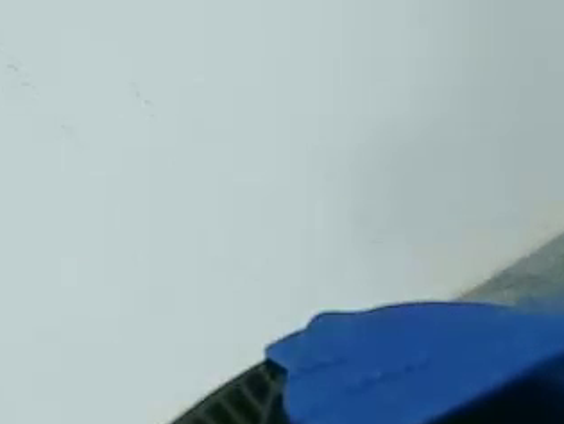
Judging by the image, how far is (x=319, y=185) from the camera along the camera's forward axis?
0.876 ft

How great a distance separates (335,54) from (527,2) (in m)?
0.061

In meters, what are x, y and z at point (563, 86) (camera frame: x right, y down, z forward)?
(0.093, -0.042, 0.262)

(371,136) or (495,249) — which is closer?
(371,136)

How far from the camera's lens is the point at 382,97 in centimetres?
25.3

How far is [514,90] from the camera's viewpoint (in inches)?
10.23

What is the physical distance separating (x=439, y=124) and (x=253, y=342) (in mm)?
104

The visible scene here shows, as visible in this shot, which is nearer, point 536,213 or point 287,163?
point 287,163

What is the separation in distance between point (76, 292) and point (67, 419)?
58 mm

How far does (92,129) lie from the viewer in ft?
0.797

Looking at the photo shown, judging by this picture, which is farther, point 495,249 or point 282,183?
point 495,249

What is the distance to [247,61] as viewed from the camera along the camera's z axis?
24.0 centimetres

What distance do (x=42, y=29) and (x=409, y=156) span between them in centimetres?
11.7

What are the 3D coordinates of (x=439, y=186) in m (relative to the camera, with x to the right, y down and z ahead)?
(0.054, -0.009, 0.276)

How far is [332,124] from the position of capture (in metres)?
0.255

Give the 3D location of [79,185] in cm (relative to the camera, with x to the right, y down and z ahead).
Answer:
(-6.0, -0.8, 25.2)

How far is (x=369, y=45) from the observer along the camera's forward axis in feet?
0.797

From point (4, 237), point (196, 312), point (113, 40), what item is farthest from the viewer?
point (196, 312)

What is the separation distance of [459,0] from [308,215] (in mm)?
85

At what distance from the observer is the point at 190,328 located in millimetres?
290

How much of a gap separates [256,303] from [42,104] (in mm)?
100

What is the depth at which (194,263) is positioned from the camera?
27.6cm

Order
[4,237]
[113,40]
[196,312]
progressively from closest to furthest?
[113,40] < [4,237] < [196,312]
